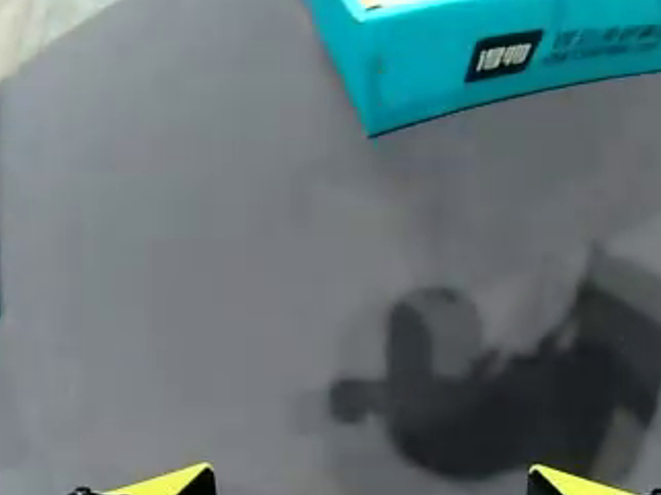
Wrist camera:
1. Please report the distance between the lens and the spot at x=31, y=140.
That's 39.5 centimeters.
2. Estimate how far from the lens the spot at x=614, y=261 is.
Somewhere near 30.1 centimeters.
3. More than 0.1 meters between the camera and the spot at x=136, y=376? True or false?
true
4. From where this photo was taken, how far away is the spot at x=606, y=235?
30.6 centimeters or so.
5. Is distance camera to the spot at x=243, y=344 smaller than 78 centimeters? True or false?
true
